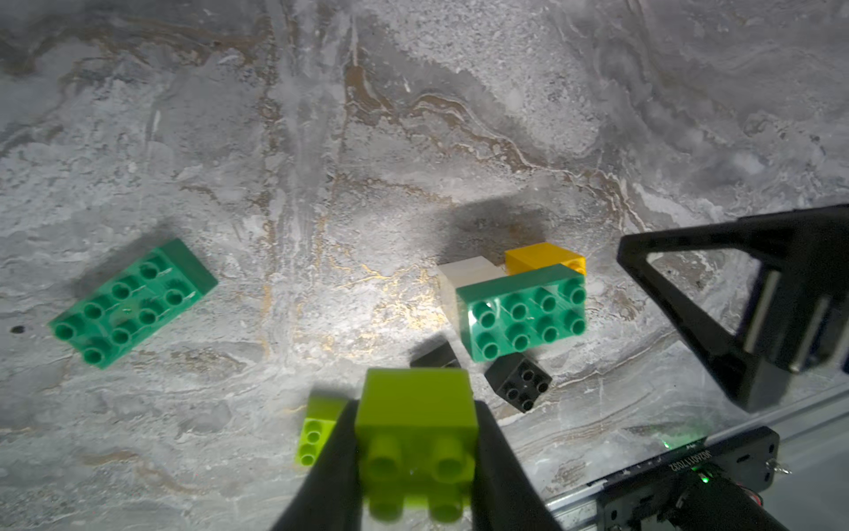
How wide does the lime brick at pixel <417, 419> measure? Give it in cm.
~3 centimeters

